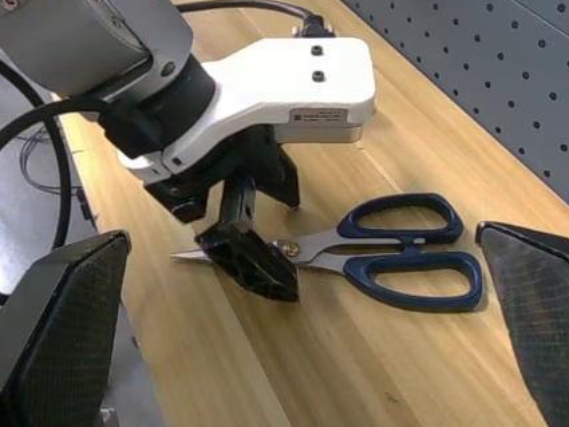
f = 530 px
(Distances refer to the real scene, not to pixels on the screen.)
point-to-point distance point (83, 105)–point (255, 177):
9.0 cm
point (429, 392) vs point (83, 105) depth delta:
6.9 cm
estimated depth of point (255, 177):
26.0 cm
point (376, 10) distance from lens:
45.9 cm
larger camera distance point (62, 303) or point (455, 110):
Point (455, 110)
